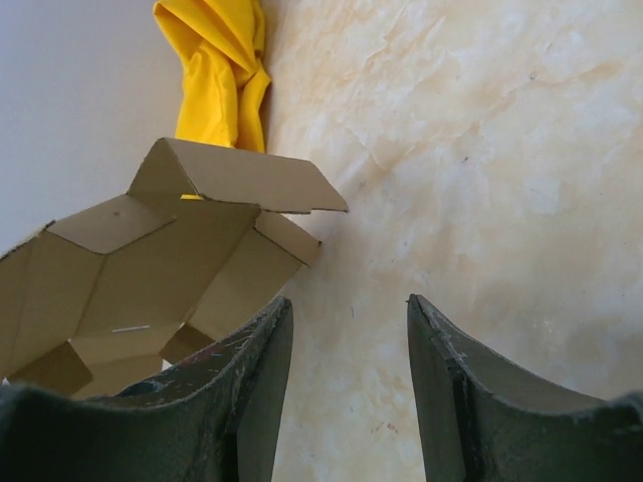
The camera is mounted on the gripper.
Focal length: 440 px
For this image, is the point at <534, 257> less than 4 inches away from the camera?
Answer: No.
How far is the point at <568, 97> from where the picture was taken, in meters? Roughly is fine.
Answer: 0.17
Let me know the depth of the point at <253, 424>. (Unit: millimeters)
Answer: 92
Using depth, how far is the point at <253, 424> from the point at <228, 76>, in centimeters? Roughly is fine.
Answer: 46
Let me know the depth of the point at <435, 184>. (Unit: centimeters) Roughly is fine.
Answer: 22
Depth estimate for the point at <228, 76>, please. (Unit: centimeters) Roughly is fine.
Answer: 48
